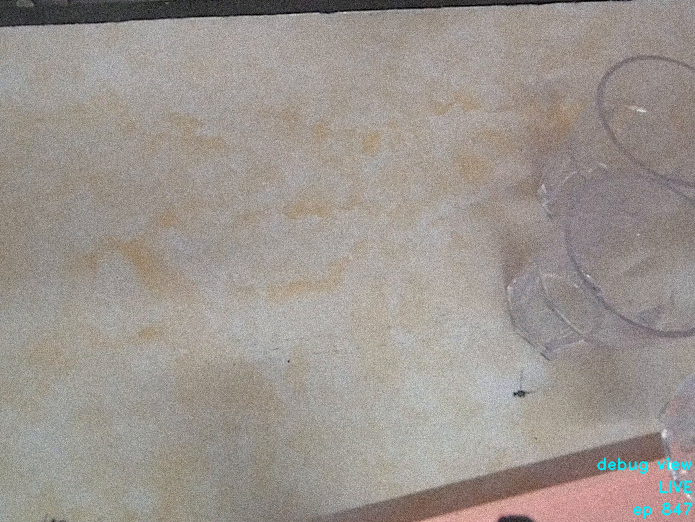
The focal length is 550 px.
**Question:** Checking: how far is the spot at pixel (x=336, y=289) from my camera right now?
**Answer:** about 35.3 centimeters

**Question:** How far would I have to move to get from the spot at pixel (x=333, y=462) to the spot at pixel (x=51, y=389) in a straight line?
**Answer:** about 16.6 centimeters

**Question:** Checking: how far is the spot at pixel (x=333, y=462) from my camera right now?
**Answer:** about 31.5 centimeters

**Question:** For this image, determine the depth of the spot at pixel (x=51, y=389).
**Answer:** about 29.8 centimeters

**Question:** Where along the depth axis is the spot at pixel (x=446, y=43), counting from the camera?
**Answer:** about 44.6 centimeters

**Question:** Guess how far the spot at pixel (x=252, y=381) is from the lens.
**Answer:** about 32.2 centimeters

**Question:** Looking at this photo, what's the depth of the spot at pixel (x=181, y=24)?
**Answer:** about 40.9 centimeters

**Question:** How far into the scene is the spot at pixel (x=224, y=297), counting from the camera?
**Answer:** about 33.7 centimeters

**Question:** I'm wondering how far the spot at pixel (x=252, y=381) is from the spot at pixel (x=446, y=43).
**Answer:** about 29.2 centimeters

